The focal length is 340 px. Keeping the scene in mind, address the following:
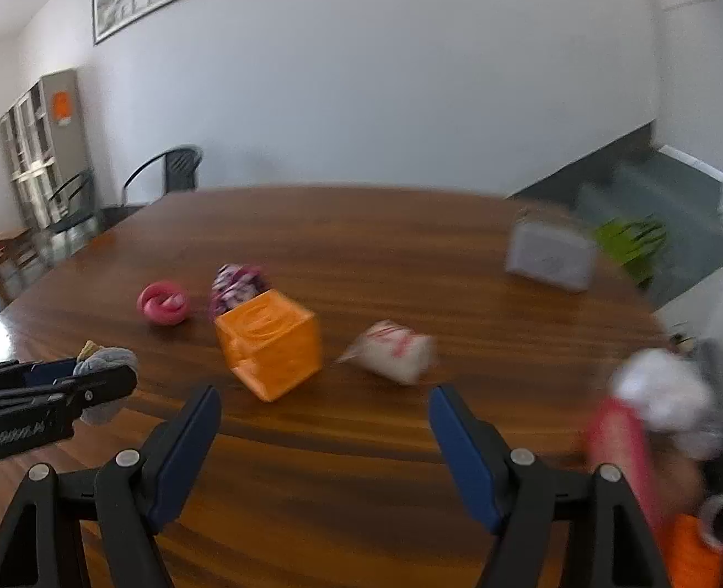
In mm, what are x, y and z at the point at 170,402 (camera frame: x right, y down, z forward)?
(-149, 86, 227)

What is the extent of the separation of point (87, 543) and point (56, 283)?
1.572 ft

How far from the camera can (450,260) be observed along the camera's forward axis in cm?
41.4

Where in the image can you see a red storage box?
(624, 464)

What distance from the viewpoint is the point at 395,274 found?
0.387 meters

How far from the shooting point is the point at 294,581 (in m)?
0.127

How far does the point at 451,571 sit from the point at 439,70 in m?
1.849

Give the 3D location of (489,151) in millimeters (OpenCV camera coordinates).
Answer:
(690, -746, 1586)

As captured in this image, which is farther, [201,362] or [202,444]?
[201,362]

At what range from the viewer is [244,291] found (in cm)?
29.2

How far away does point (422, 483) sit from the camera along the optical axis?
7.11 inches

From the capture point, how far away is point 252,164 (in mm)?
1969

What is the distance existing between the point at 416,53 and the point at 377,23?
0.263 meters

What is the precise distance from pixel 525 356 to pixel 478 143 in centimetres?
163.0

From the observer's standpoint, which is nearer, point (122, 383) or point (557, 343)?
point (122, 383)

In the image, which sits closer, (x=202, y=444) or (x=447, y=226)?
(x=202, y=444)

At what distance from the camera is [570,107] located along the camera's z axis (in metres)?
1.308

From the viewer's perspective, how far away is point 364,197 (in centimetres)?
61.7
